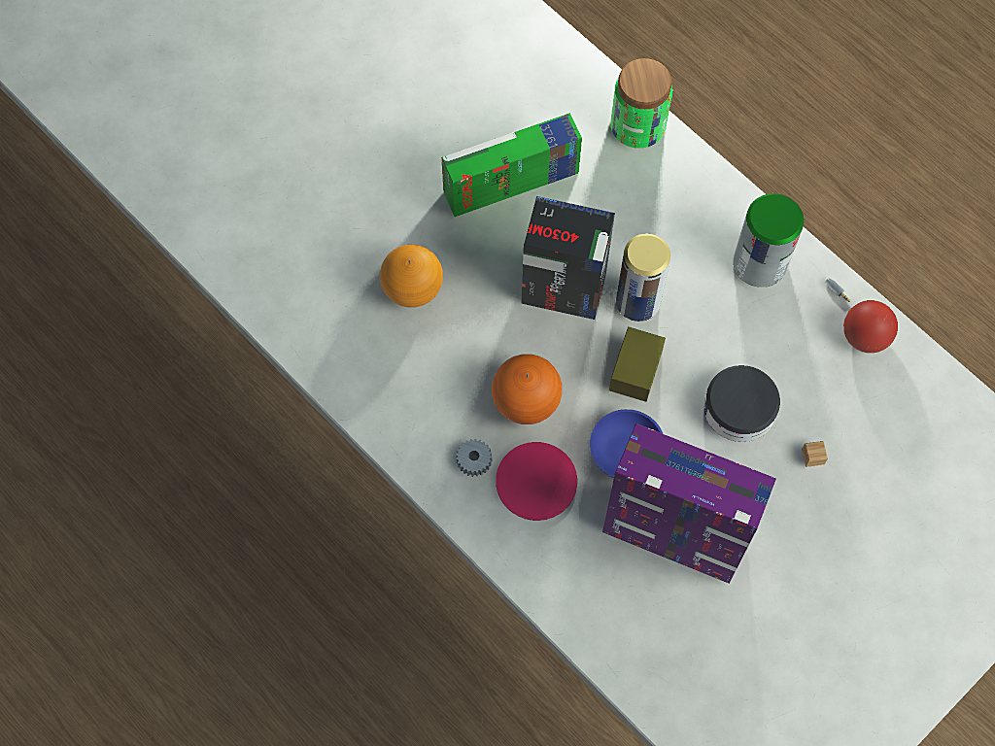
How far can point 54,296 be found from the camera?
2.765 meters

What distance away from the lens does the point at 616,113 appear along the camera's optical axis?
2008 mm

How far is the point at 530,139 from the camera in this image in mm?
1959

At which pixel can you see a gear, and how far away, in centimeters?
[473, 464], 188.2 centimeters

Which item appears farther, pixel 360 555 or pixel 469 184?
pixel 360 555

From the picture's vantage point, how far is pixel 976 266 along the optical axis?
2.790m

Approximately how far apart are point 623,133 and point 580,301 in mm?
241

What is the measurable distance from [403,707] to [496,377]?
81.9cm

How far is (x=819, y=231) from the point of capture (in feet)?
9.234

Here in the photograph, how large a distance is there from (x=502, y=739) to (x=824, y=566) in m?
0.806

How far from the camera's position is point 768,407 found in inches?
74.30

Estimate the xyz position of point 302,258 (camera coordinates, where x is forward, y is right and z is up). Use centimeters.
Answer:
(199.6, -23.6, 13.8)

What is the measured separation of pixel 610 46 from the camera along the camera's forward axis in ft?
9.691

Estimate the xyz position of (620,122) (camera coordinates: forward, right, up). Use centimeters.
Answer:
(201.4, 15.0, 30.6)

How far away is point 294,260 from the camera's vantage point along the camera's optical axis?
199.5 centimetres

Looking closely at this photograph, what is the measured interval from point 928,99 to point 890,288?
0.381 metres

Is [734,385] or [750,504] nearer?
[750,504]
